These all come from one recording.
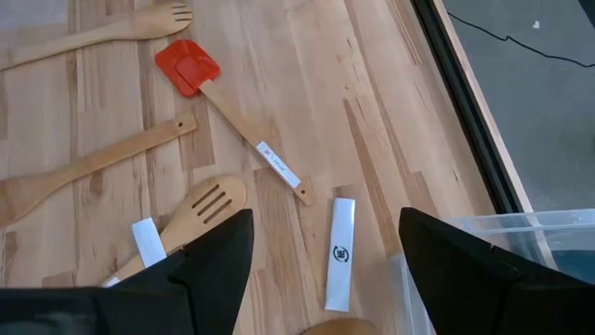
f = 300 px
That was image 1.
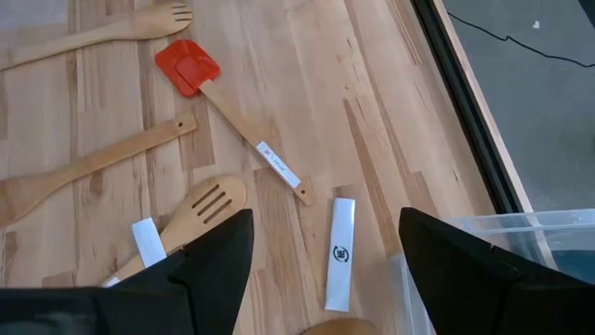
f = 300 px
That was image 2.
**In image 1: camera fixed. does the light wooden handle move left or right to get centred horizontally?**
right

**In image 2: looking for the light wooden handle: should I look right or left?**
left

